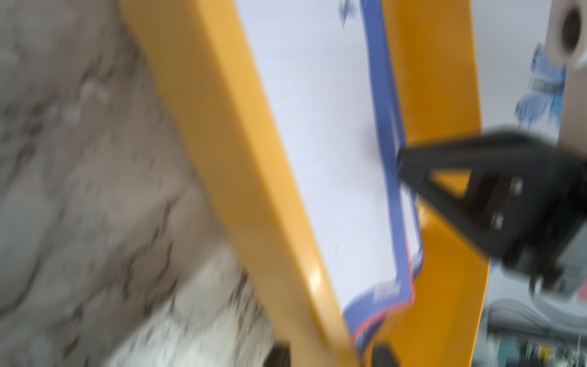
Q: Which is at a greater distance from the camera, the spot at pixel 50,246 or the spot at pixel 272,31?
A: Comparing how far the spot at pixel 50,246 and the spot at pixel 272,31 are from the camera, the farther is the spot at pixel 272,31.
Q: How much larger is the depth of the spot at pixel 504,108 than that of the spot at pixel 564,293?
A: How much farther the spot at pixel 504,108 is than the spot at pixel 564,293 from the camera: 11.4 inches.
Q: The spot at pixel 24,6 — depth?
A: The camera sees the spot at pixel 24,6 at a depth of 3.6 inches.
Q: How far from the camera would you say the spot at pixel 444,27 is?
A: The camera sees the spot at pixel 444,27 at a depth of 8.3 inches.
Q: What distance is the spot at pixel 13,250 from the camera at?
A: Measured from the camera, the spot at pixel 13,250 is 3.4 inches away.
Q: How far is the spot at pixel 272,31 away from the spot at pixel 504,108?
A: The estimated distance from the spot at pixel 504,108 to the spot at pixel 272,31 is 17.8 inches.
